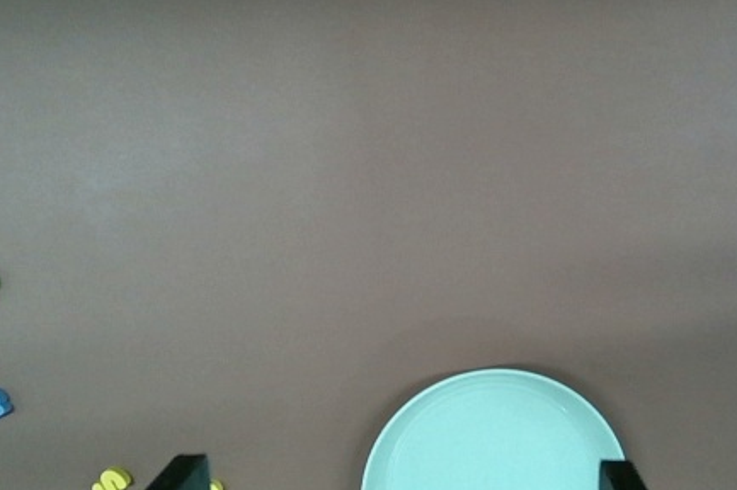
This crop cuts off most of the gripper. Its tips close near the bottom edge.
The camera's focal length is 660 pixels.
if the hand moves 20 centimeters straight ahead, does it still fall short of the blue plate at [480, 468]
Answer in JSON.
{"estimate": true}
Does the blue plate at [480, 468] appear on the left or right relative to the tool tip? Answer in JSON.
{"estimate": "right"}
